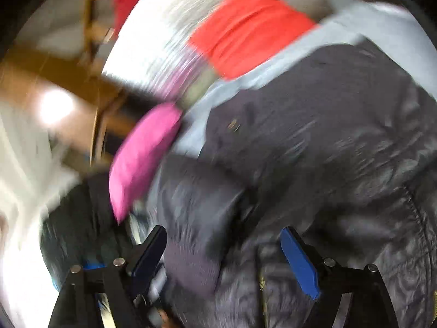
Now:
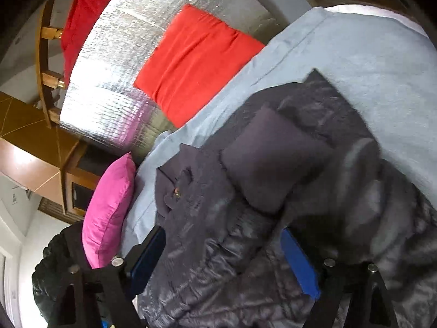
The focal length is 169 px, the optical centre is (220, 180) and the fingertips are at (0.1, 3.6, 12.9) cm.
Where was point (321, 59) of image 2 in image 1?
[370, 35]
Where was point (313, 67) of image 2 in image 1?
[363, 39]
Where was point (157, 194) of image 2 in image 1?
[208, 132]
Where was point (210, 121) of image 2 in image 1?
[271, 72]
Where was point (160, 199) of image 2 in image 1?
[210, 136]
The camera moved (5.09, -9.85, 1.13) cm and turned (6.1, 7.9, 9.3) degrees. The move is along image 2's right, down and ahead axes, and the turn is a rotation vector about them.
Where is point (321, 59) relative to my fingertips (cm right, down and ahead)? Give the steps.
Match in image 1: (370, 35)
Lens distortion: too large to triangulate
Estimated depth ≈ 16.5 cm
Right of the camera ≈ 14.7 cm
Down from the camera ≈ -17.7 cm
From the fingertips = (right, down, depth) - fingertips = (14.7, -17.7, 16.5) - (0.1, 3.6, 12.9) = (14.6, -21.3, 3.6) cm
Would the fingertips close on that exact spot? no
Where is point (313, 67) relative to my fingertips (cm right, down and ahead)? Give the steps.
Match in image 1: (363, 39)
Lens distortion: too large to triangulate
Estimated depth ≈ 17.3 cm
Right of the camera ≈ 13.2 cm
Down from the camera ≈ -16.0 cm
From the fingertips = (right, down, depth) - fingertips = (13.2, -16.0, 17.3) - (0.1, 3.6, 12.9) = (13.1, -19.6, 4.4) cm
Would the fingertips close on that exact spot? no
